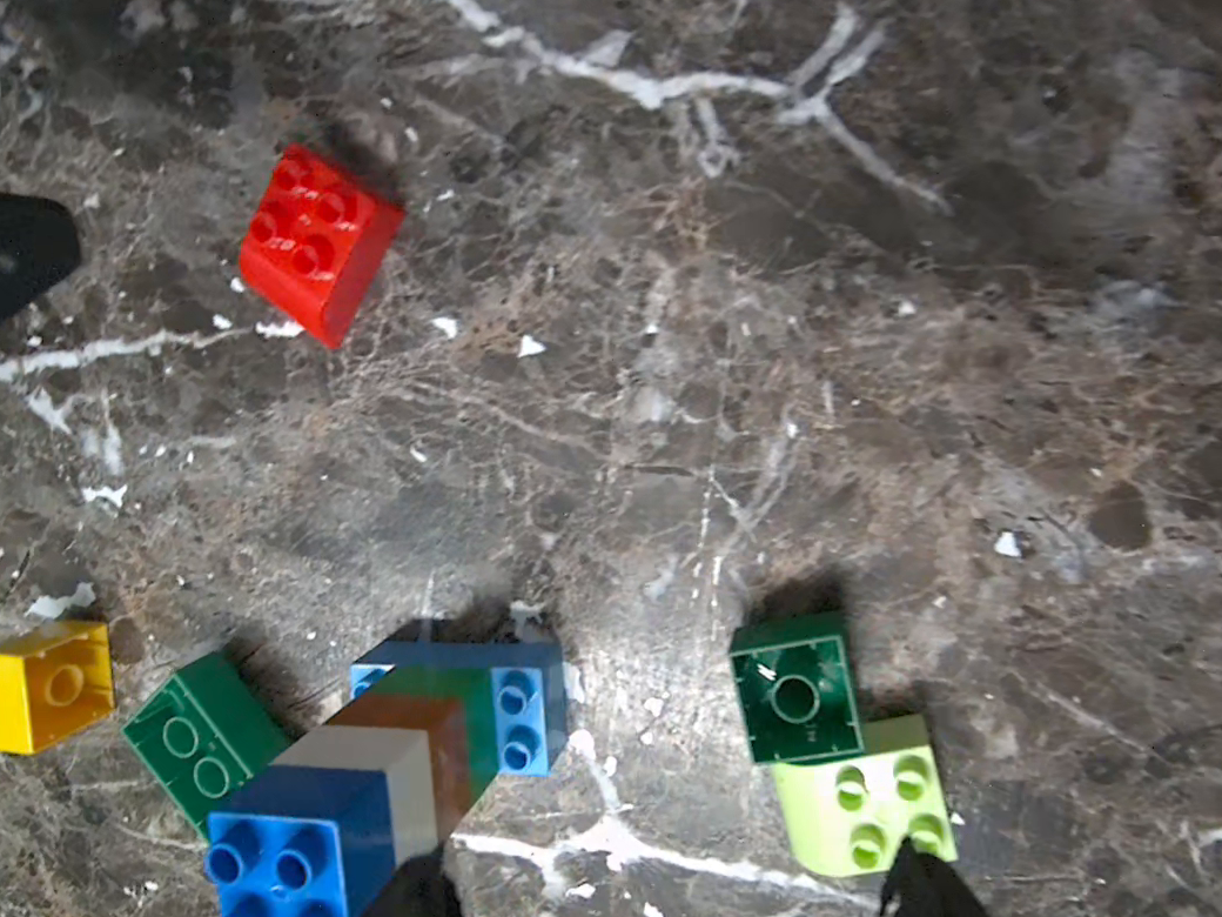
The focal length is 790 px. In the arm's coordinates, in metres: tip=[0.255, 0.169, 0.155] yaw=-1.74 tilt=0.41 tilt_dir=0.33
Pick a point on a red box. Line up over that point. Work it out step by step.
Red box: pixel (316, 241)
Where the gripper would land: (767, 565)
Error right in the picture ≈ -0.131 m
Error up in the picture ≈ 0.088 m
Picture right, in the arm's axes = (cos(yaw), sin(yaw)) = (cos(-1.74), sin(-1.74)) = (-0.168, -0.986)
Picture up, in the arm's axes = (-sin(yaw), cos(yaw)) = (0.986, -0.168)
Move = error right × picture right + error up × picture up = -0.131 × (-0.168, -0.986) + 0.088 × (0.986, -0.168) = (0.109, 0.114) m
Goal = tip + move = (0.255, 0.169) + (0.109, 0.114) = (0.364, 0.283) m
Length of the move = √(0.109² + 0.114²) = 0.158 m
Lined up before the move (within 0.02 m)? 0.158 ≥ 0.02, so no
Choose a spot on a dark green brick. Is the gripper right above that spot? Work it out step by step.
Dark green brick: pixel (786, 657)
Where the gripper would land: (767, 565)
Error right in the picture ≈ 0.007 m
Error up in the picture ≈ -0.019 m
Picture right, in the arm's axes = (cos(yaw), sin(yaw)) = (cos(-1.74), sin(-1.74)) = (-0.168, -0.986)
Picture up, in the arm's axes = (-sin(yaw), cos(yaw)) = (0.986, -0.168)
Move = error right × picture right + error up × picture up = 0.007 × (-0.168, -0.986) + (-0.019) × (0.986, -0.168) = (-0.020, -0.004) m
Goal = tip + move = (0.255, 0.169) + (-0.020, -0.004) = (0.235, 0.165) m
Length of the move = √((-0.020)² + (-0.004)²) = 0.02040 m
Lined up (within 0.02 m)? 0.02040 ≥ 0.02, so no
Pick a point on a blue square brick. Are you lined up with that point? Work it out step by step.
Blue square brick: pixel (301, 858)
Where the gripper would land: (767, 565)
Error right in the picture ≈ -0.087 m
Error up in the picture ≈ -0.038 m
Picture right, in the arm's axes = (cos(yaw), sin(yaw)) = (cos(-1.74), sin(-1.74)) = (-0.168, -0.986)
Picture up, in the arm's axes = (-sin(yaw), cos(yaw)) = (0.986, -0.168)
Move = error right × picture right + error up × picture up = -0.087 × (-0.168, -0.986) + (-0.038) × (0.986, -0.168) = (-0.023, 0.092) m
Goal = tip + move = (0.255, 0.169) + (-0.023, 0.092) = (0.232, 0.261) m
Length of the move = √((-0.023)² + 0.092²) = 0.095 m
Lined up (within 0.02 m)? 0.095 ≥ 0.02, so no
